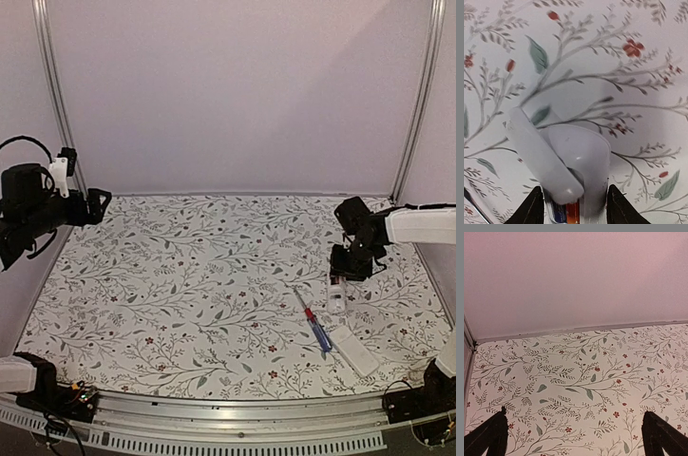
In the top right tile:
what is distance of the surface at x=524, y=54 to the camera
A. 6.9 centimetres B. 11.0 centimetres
B
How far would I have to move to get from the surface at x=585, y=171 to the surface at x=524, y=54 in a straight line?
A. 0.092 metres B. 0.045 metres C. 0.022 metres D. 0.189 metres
A
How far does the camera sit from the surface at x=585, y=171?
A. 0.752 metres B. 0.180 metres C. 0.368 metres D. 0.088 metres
D
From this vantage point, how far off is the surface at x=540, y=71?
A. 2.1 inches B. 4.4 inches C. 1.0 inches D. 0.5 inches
B
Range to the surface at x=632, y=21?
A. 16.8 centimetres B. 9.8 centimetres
B
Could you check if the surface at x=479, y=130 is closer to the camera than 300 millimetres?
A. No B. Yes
B
